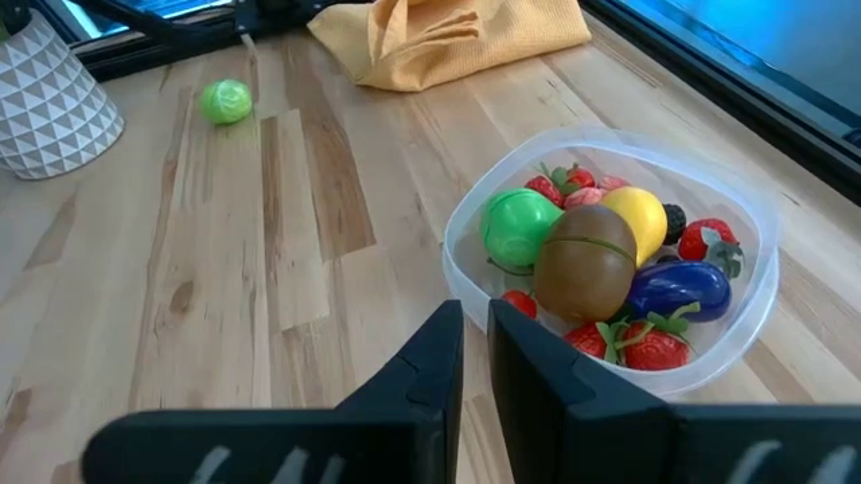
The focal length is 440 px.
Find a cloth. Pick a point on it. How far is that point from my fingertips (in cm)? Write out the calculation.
Where the fingertips would meet: at (482, 321), depth ≈ 10.9 cm
Cloth: at (408, 45), depth ≈ 45.0 cm
Forward = object depth - fingertip depth = 45.0 - 10.9 = 34.1 cm
Right of the fingertips ≈ -4.3 cm
Down from the fingertips ≈ -22.5 cm
Total distance = √(forward² + right² + down²) = √(34.1² + (-4.3)² + (-22.5)²) = 41.1 cm
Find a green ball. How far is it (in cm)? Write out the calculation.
Location: (225, 98)
Edges: (202, 109), (249, 93)
Apparent span = √((249 - 202)² + (109 - 93)²) = 50 px
Real span ≈ 5.2 cm
Depth = focal length × real span / apparent span = 440 × 5.2 / 50 = 45.8 cm
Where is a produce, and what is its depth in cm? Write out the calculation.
Location: (628, 200)
Edges: (622, 187), (657, 249)
Apparent span = √((657 - 622)² + (249 - 187)²) = 71 px
Real span ≈ 4.3 cm
Depth = focal length × real span / apparent span = 440 × 4.3 / 71 = 26.6 cm
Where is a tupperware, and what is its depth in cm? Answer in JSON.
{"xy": [686, 179], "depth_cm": 29.9}
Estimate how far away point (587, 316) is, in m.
0.23
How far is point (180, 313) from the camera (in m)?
0.32
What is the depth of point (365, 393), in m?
0.06
